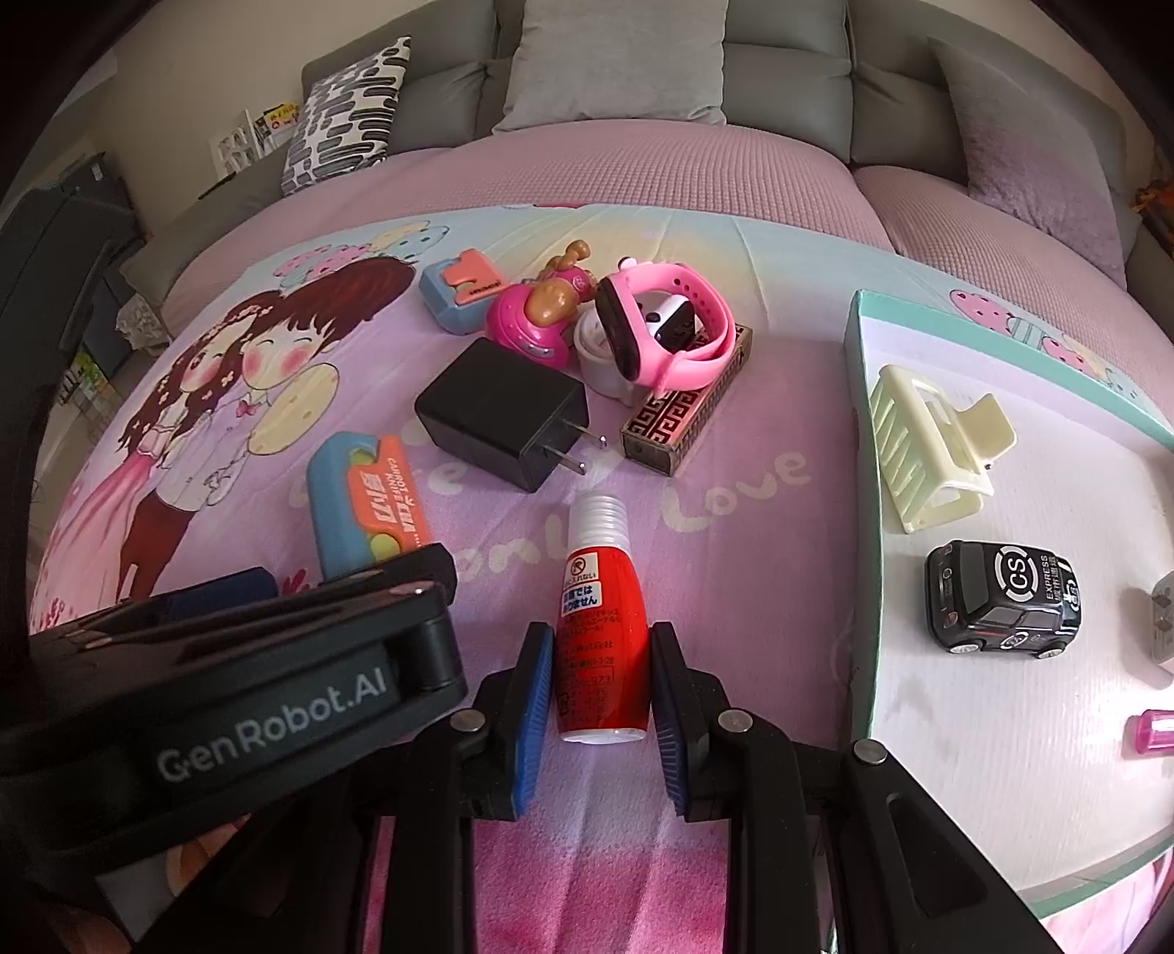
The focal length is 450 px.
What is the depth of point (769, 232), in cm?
24.7
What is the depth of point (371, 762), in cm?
6.9
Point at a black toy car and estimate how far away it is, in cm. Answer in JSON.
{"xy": [963, 614], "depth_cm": 9.2}
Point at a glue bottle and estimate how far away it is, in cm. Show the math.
Location: (601, 637)
Opposite edges: (558, 620), (645, 617)
Apparent span = √((645 - 558)² + (620 - 617)²) = 87 px
Actual span ≈ 2.3 cm
Depth = focal length · actual span / apparent span = 450 · 2.3 / 87 = 11.9 cm
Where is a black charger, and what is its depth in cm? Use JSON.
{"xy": [503, 412], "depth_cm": 14.8}
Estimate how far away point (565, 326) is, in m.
0.170
